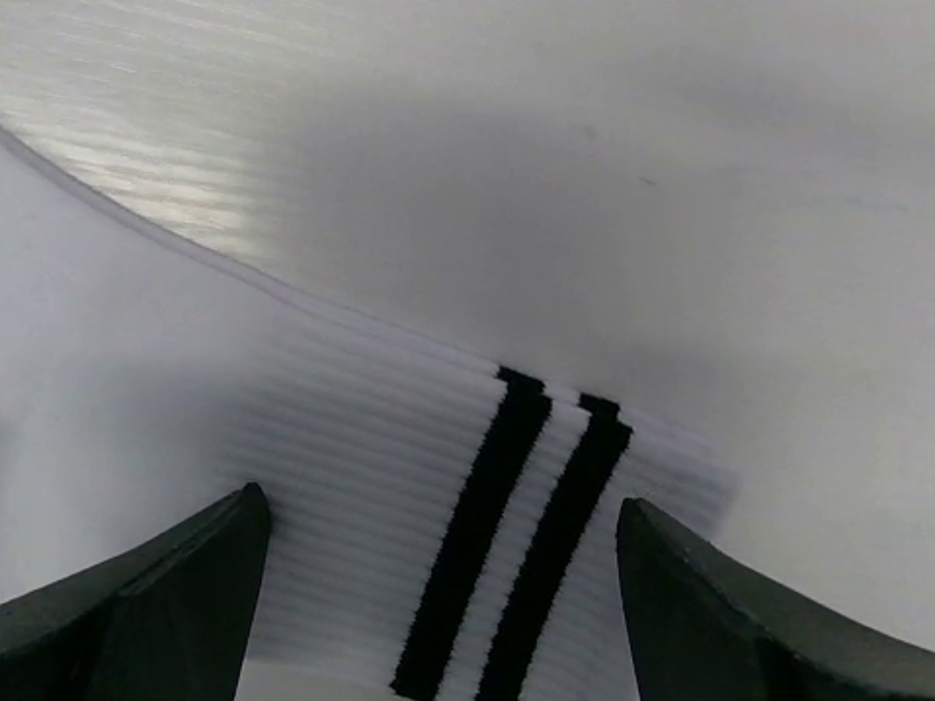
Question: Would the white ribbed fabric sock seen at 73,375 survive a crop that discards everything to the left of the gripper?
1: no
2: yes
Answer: 1

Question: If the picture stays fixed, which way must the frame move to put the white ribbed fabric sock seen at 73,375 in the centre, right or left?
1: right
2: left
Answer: 2

